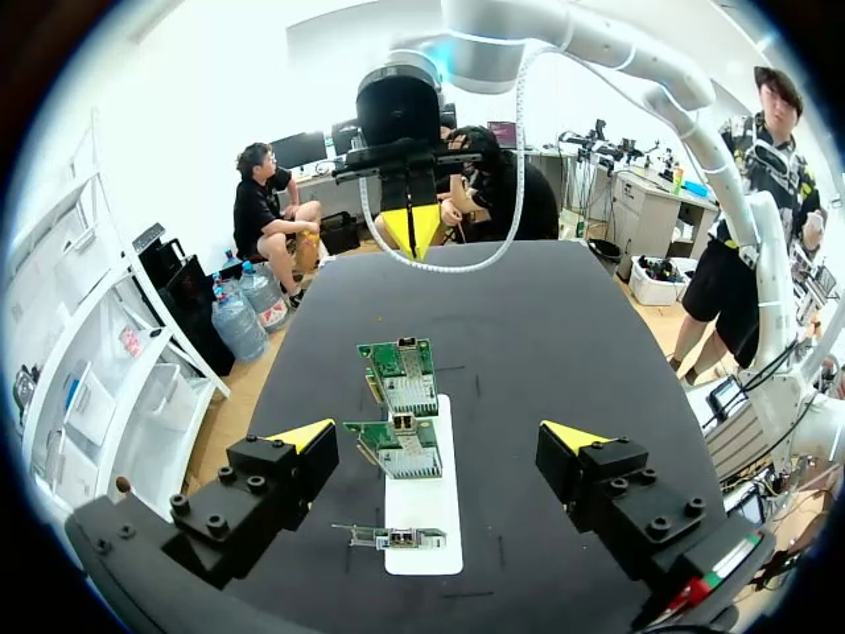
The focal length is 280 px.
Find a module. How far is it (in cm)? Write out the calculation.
Location: (400, 373)
Opposite edges: (368, 384), (434, 374)
Apparent size = sqrt((434 - 368)^2 + (384 - 374)^2) = 67 px
True size: about 6.8 cm
Depth = focal length * true size / apparent size = 280 * 6.8 / 67 = 28.4 cm
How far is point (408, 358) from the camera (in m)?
0.24
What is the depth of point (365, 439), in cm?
19.7
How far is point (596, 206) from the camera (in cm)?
207.8
